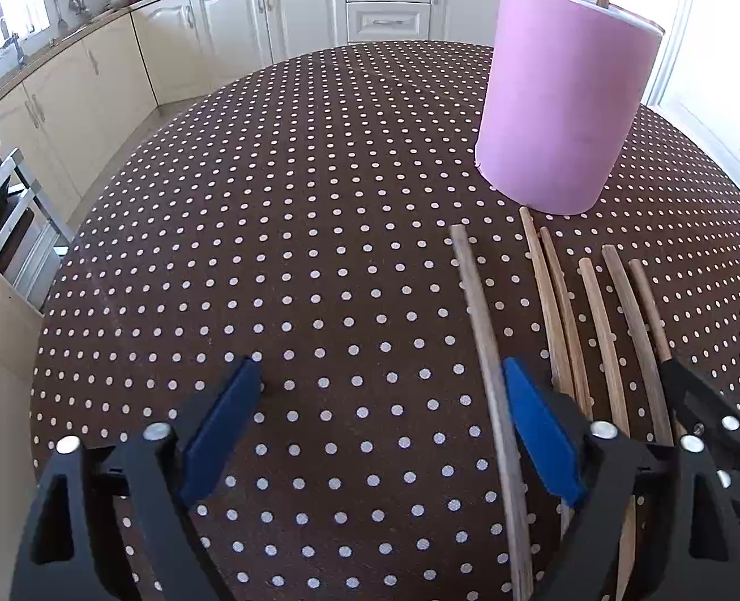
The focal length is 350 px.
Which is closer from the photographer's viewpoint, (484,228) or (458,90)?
(484,228)

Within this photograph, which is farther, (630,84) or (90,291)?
(90,291)

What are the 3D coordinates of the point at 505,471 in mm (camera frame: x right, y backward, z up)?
(43, -98, -56)

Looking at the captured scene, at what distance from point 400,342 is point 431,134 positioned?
138 millimetres

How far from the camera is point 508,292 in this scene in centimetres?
13.6

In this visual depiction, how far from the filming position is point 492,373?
0.380 ft

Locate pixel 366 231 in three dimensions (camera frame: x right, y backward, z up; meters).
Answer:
(-0.002, -0.154, 0.031)

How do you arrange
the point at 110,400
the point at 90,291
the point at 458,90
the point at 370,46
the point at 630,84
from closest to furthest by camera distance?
1. the point at 630,84
2. the point at 110,400
3. the point at 90,291
4. the point at 458,90
5. the point at 370,46

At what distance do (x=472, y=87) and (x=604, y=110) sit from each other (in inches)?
6.46

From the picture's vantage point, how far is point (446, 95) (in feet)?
0.74

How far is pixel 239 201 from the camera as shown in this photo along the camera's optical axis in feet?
0.55

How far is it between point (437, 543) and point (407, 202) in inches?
5.71

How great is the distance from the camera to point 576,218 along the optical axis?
0.15 meters

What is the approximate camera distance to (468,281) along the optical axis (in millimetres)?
133

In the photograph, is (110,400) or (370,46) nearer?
(110,400)

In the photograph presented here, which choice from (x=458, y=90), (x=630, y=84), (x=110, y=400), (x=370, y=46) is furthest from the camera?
(x=370, y=46)

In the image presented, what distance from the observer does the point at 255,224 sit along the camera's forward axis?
0.16 m

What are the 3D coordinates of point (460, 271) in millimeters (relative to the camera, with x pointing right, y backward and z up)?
(36, -137, 11)

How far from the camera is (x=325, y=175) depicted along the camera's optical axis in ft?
0.57

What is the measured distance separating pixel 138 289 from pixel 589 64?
0.703ft

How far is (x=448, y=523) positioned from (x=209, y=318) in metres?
0.12

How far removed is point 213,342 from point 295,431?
0.05 meters

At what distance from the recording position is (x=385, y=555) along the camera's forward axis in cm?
9.0
